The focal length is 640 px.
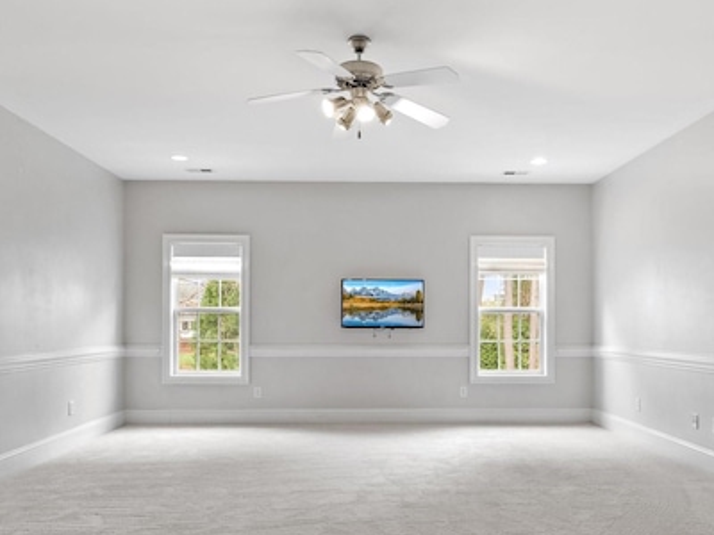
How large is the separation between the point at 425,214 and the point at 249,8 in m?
4.28

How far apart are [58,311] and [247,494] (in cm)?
273

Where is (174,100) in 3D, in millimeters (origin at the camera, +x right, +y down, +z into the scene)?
(-1312, -1190, 4765)

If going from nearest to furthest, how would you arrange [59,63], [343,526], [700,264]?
[343,526] < [59,63] < [700,264]

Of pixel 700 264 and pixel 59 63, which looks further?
pixel 700 264

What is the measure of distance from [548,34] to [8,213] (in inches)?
158

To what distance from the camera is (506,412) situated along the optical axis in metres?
7.12

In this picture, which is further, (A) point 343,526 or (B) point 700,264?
(B) point 700,264

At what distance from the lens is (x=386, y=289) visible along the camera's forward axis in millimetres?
7245

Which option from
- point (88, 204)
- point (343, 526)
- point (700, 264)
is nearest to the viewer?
point (343, 526)

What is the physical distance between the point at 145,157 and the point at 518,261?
4.16 meters

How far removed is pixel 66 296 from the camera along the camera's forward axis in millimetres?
5882

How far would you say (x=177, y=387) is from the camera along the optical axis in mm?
7176

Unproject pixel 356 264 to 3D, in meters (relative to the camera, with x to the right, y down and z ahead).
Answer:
(0.00, -0.02, 7.32)

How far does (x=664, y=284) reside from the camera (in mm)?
5550

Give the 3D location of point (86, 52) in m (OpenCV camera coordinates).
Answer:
(-1.59, -1.26, 3.95)

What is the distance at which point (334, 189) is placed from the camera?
741 centimetres

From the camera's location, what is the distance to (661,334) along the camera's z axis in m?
5.61

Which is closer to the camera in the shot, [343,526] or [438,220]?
[343,526]

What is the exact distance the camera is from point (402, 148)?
596 cm

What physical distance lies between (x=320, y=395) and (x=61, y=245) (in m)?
3.08

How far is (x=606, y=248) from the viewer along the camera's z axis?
6.93 m

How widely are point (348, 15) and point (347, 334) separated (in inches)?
171
